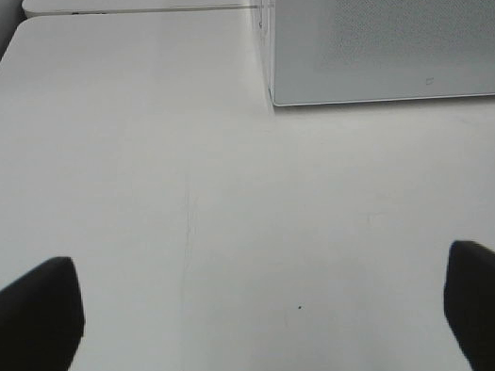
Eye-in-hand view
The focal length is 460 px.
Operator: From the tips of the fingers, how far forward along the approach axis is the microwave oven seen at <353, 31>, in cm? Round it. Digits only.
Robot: 38
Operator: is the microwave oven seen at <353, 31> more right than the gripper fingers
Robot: Yes
